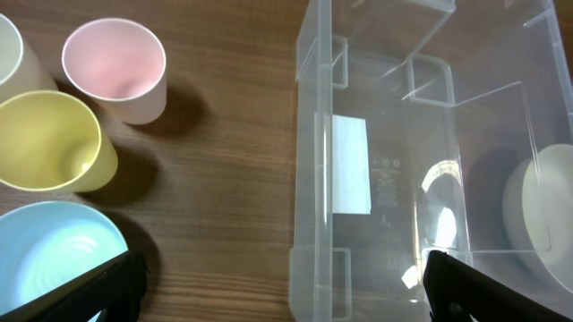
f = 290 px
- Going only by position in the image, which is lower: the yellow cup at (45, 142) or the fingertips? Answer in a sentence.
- In the image, the fingertips appear lower than the yellow cup at (45, 142).
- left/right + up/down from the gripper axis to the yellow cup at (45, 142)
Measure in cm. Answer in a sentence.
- Aligning the claw with the yellow cup at (45, 142) in the end effector's frame takes 21.4 cm to the left and 2.5 cm down.
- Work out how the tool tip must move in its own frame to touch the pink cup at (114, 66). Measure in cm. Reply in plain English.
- 17.1 cm to the left, 3.1 cm up and 22.6 cm forward, gripper frame.
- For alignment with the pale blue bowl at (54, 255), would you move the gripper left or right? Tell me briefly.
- Left for the pale blue bowl at (54, 255).
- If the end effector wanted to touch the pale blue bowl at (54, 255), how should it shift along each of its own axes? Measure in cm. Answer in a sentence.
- The fingertips will meet the pale blue bowl at (54, 255) after a gripper-frame move of 21.2 cm to the left, 12.0 cm down and 12.7 cm forward.
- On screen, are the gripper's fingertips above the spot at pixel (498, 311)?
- Yes.
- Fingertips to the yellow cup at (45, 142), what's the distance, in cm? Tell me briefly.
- Estimated at 27.2 cm.
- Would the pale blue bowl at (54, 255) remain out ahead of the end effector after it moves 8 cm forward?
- Yes.
